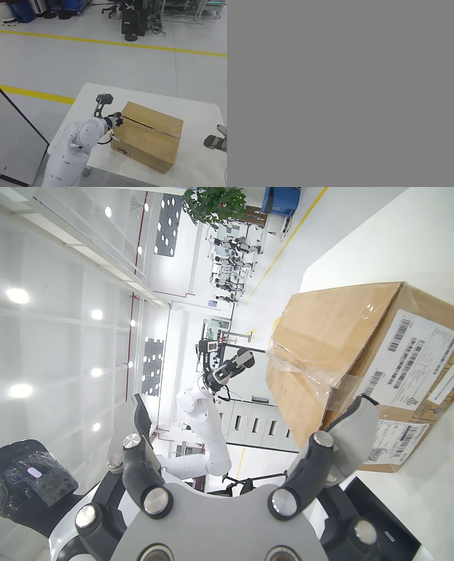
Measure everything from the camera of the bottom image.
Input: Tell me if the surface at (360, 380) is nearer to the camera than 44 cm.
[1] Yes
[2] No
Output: 1
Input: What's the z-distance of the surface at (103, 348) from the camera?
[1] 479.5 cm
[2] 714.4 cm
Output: 1
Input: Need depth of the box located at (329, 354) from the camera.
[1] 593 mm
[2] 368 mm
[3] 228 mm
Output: 3
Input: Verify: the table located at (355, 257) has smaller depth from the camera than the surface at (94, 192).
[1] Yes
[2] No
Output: 1
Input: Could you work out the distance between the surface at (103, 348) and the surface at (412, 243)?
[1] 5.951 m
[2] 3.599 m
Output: 1
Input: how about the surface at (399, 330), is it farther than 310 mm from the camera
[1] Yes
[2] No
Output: 2
